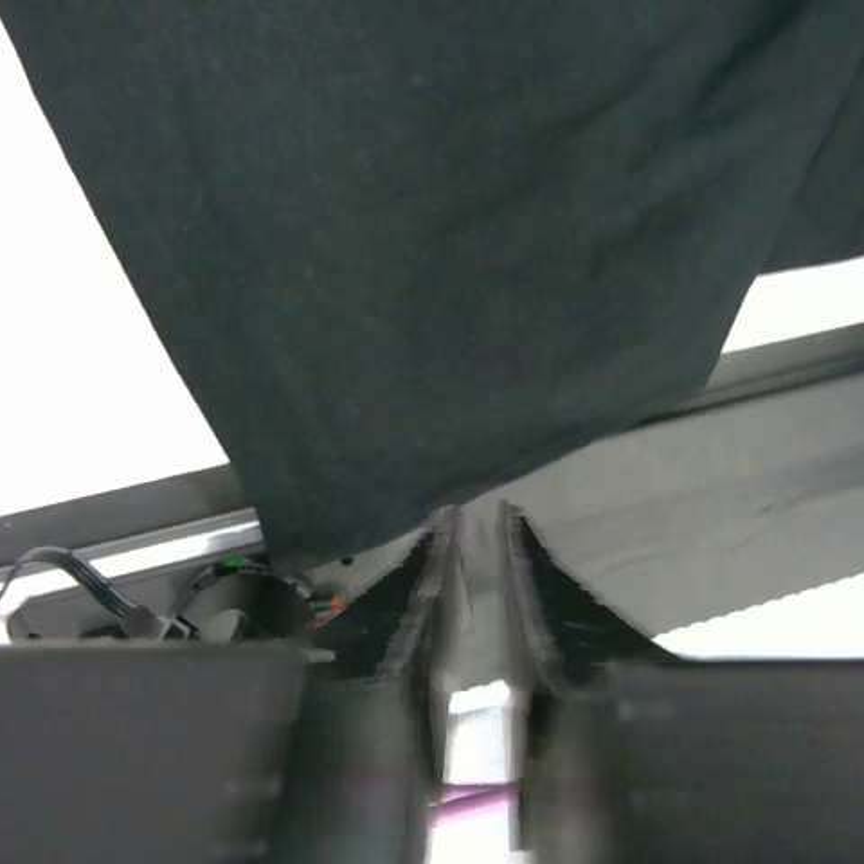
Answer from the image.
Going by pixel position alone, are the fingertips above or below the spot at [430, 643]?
above
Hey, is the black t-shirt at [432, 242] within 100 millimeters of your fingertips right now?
no
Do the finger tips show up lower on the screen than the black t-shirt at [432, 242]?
yes
